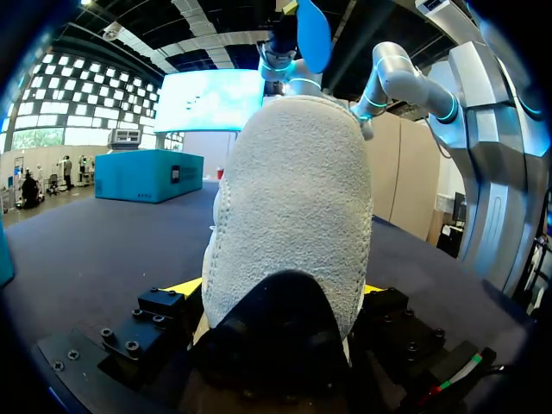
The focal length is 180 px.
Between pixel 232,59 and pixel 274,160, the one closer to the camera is pixel 274,160.
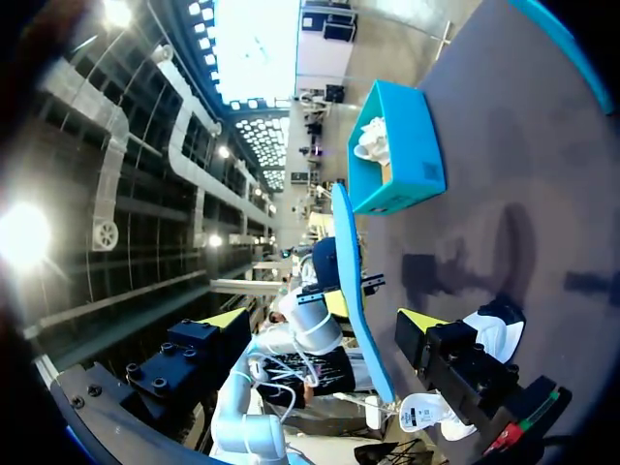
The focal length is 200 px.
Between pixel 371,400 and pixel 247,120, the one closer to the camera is pixel 371,400.
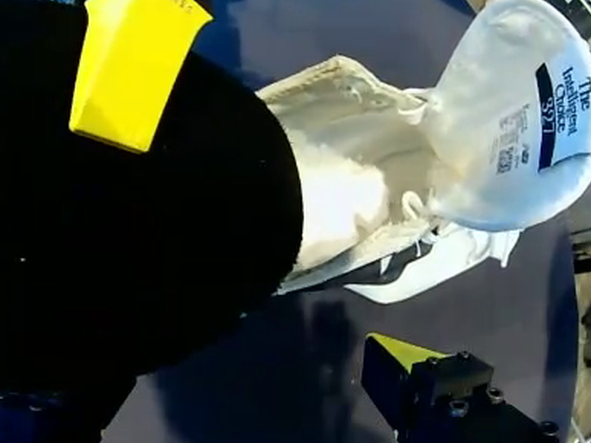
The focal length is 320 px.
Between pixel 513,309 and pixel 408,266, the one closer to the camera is pixel 408,266.
